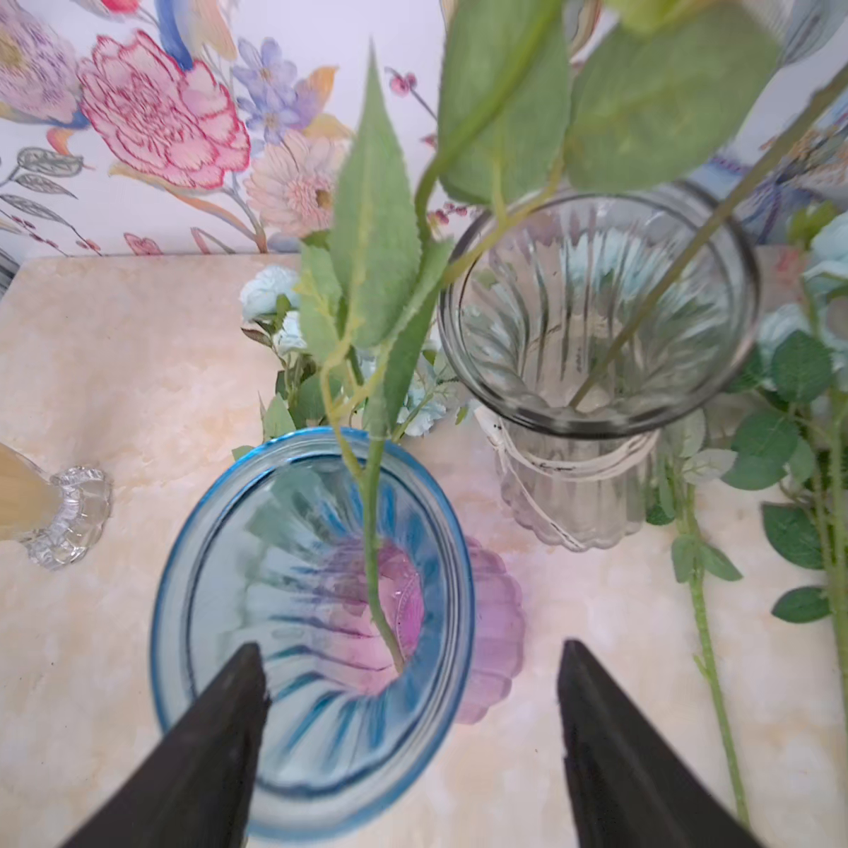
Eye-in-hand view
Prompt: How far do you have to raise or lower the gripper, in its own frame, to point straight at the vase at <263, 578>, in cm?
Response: It's 3.2 cm down in the gripper's frame.

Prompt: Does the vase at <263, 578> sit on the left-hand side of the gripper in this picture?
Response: Yes

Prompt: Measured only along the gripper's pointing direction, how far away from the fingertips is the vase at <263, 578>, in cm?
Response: The vase at <263, 578> is 5.6 cm ahead.

